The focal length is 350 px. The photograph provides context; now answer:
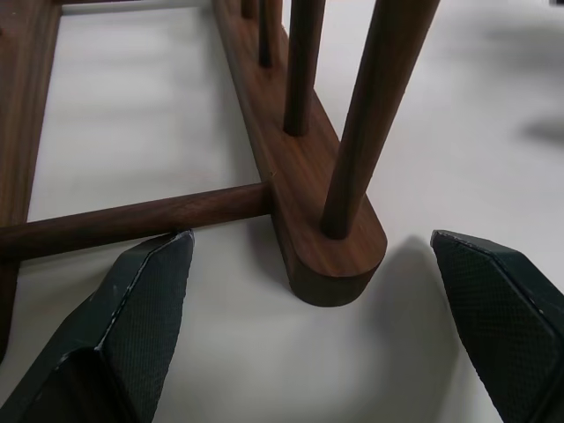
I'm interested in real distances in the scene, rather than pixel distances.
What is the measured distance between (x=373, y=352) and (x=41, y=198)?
0.112 m

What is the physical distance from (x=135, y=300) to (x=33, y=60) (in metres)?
0.134

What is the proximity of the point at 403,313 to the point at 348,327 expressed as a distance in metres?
0.016

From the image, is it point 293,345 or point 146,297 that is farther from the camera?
point 293,345

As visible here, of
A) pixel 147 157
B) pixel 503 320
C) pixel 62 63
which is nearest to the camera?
pixel 503 320

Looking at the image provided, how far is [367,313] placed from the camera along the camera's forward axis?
0.314 feet

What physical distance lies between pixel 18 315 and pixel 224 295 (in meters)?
0.054

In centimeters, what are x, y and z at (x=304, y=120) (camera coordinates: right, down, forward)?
(0.7, -2.8, 10.6)

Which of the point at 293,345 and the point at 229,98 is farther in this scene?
the point at 229,98

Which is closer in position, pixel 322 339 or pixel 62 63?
pixel 322 339

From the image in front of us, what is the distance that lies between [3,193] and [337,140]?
0.100 m

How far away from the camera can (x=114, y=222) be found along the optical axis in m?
0.097

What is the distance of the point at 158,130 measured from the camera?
0.437 ft

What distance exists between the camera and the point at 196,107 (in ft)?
0.470

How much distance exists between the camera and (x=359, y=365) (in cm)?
8.7

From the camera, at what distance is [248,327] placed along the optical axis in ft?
0.302

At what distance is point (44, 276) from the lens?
96 mm

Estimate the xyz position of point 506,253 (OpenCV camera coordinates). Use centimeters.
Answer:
(4.8, 0.9, 7.4)

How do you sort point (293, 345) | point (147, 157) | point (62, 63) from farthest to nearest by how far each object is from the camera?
point (62, 63) > point (147, 157) > point (293, 345)

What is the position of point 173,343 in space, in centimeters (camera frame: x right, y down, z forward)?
(-2.6, 3.2, 8.4)

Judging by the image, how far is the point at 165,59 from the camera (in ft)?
0.536

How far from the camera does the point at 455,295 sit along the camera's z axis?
8.7 cm

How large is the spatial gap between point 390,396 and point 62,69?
0.597 ft
